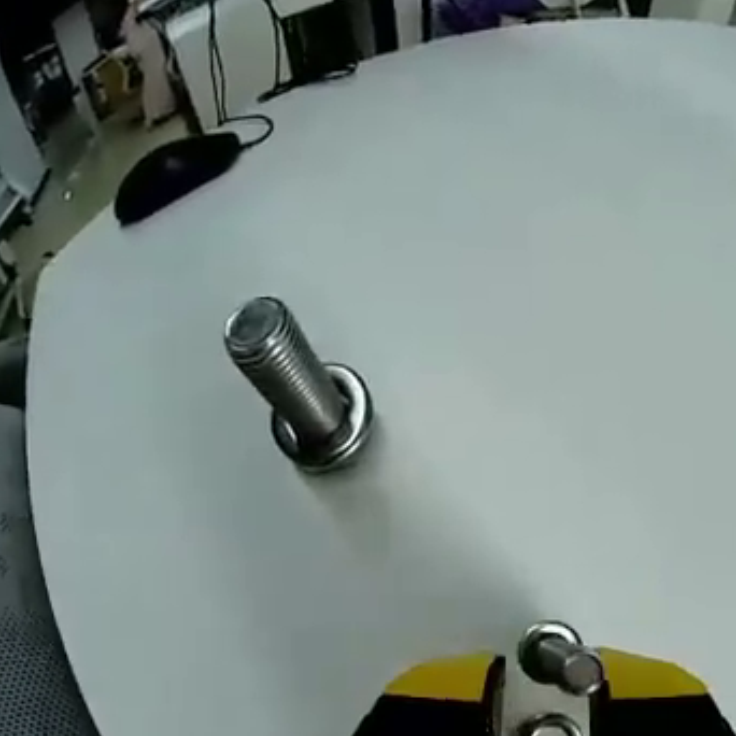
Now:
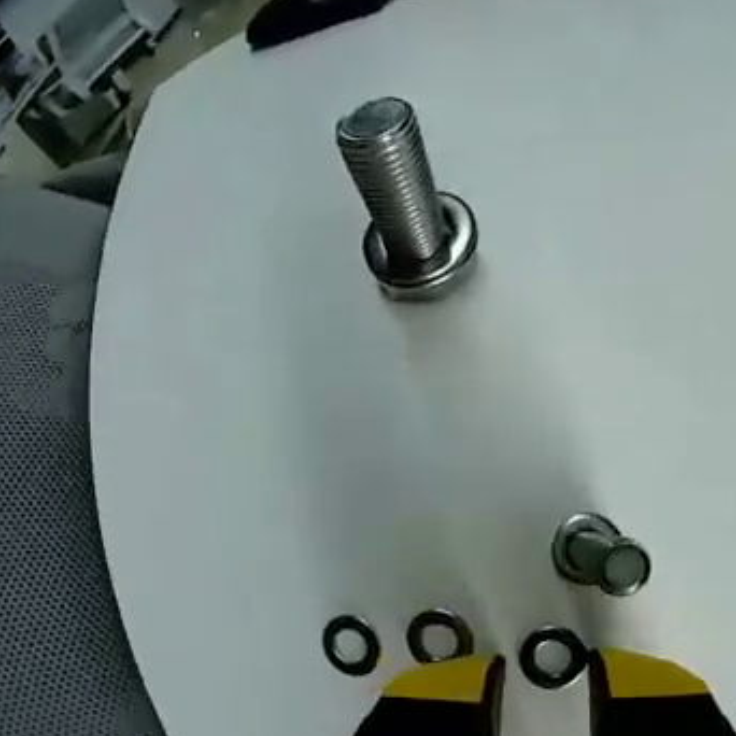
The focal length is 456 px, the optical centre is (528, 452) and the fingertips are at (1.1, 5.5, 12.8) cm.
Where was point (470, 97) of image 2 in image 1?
[333, 251]
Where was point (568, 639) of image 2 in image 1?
[563, 723]
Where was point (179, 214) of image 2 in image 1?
[91, 410]
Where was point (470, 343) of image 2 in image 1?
[389, 500]
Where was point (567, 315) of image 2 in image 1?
[469, 450]
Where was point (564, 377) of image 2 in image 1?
[482, 509]
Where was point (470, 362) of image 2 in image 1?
[393, 518]
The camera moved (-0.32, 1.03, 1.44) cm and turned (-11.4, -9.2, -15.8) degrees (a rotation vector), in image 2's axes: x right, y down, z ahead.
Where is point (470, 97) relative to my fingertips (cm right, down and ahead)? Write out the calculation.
Match in image 1: (333, 251)
Lens distortion: too large to triangulate
Depth by eye ≈ 15.9 cm
Right of the camera ≈ -2.6 cm
Down from the camera ≈ -16.1 cm
Offset = (right, down, depth) − fingertips = (-2.6, -16.1, 15.9) − (1.1, 5.5, 12.8) = (-3.7, -21.6, 3.1) cm
Would closing now pinch that exact spot? no
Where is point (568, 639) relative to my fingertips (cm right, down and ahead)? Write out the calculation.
Match in image 1: (563, 723)
Lens distortion: too large to triangulate
Depth by eye ≈ 12.2 cm
Right of the camera ≈ 1.2 cm
Down from the camera ≈ 5.3 cm
Offset = (right, down, depth) − fingertips = (1.2, 5.3, 12.2) − (1.1, 5.5, 12.8) = (0.1, -0.2, -0.6) cm
Would closing now pinch that exact spot? yes
